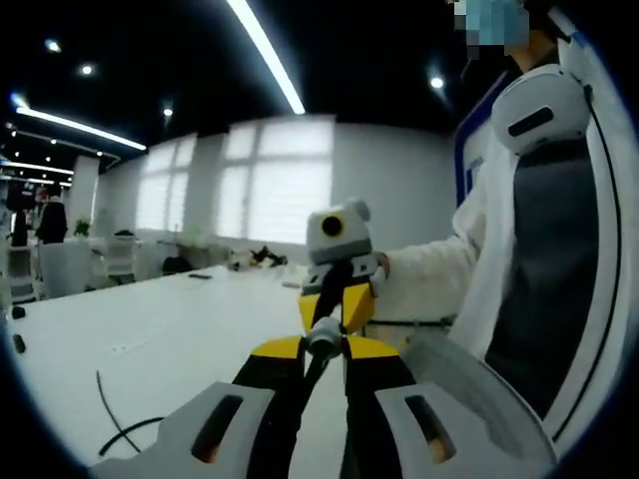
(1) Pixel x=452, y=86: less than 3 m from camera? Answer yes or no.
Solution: Yes
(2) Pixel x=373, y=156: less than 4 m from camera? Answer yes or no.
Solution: Yes
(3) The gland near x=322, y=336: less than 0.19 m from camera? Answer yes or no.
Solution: Yes
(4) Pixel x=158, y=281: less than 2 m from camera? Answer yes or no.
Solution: Yes
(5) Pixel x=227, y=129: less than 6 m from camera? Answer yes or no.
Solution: Yes
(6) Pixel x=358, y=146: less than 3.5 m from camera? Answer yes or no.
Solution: Yes
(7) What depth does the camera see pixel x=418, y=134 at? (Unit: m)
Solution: 2.38 m
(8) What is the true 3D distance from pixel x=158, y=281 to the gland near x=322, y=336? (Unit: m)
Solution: 1.32 m
